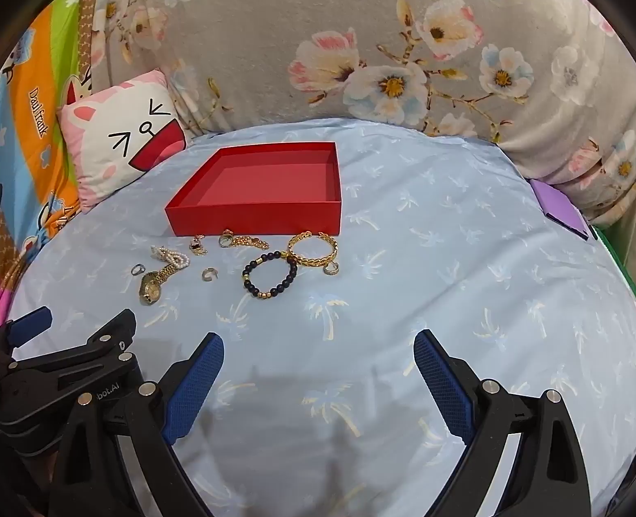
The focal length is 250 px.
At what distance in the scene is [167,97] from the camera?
0.54 meters

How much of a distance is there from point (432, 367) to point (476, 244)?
0.30 m

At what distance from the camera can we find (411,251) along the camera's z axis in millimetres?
306

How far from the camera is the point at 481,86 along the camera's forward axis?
436 mm

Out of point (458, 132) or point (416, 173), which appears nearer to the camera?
point (416, 173)

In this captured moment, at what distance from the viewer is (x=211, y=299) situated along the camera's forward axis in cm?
25.4

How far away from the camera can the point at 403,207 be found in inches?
15.01

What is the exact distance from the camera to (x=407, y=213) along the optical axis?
371 millimetres

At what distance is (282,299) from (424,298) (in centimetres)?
15.0

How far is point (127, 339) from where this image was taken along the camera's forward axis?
11.2cm

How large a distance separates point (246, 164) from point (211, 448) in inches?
19.69

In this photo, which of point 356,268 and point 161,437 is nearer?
point 161,437

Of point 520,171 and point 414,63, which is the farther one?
point 520,171

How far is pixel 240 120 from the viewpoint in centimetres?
63.7

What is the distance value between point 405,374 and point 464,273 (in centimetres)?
15.8

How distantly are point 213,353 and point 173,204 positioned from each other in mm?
300

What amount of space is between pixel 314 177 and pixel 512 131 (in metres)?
0.60

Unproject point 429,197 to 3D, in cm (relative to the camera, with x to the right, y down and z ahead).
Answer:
(19.6, -10.9, 40.6)

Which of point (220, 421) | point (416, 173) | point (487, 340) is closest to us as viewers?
point (220, 421)

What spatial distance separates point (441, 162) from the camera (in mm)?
478

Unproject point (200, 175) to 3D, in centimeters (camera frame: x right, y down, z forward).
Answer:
(-20.8, -14.9, 40.1)

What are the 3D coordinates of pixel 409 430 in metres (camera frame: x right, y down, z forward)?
(0.072, 0.133, 0.155)

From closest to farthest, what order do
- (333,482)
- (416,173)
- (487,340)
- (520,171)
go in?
1. (333,482)
2. (487,340)
3. (416,173)
4. (520,171)
